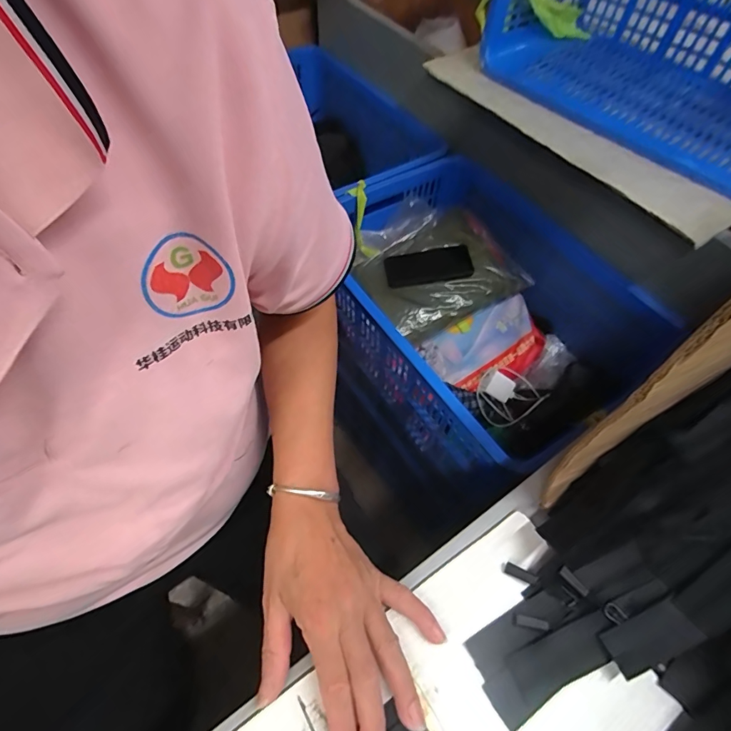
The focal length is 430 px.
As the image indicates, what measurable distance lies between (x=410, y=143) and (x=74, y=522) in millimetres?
1007

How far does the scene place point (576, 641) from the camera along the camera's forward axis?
315 millimetres

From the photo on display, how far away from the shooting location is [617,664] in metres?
0.306

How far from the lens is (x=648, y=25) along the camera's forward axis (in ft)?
2.661

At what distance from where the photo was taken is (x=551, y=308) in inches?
34.14

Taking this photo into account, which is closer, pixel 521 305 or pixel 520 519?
pixel 520 519

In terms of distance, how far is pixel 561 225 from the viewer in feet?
2.644

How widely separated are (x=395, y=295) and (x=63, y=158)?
0.715m

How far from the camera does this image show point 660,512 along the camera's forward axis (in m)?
0.318

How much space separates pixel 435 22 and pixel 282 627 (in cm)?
144.4

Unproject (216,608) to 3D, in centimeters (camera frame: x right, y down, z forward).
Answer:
(-31.9, 52.1, 93.2)

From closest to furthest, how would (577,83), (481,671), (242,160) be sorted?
(242,160) < (481,671) < (577,83)

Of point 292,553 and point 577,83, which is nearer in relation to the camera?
point 292,553

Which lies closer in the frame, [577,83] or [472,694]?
[472,694]

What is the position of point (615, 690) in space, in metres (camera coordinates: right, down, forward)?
(0.174, 0.227, 0.303)

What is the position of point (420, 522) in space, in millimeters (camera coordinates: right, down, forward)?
(114, 325, 898)

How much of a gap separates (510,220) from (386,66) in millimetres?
497

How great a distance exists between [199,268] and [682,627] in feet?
1.286

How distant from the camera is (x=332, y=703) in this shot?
0.914ft

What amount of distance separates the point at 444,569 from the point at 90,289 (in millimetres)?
315

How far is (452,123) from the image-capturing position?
36.77 inches

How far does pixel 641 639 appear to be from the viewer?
0.993 feet

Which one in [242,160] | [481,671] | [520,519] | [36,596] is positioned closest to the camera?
[242,160]
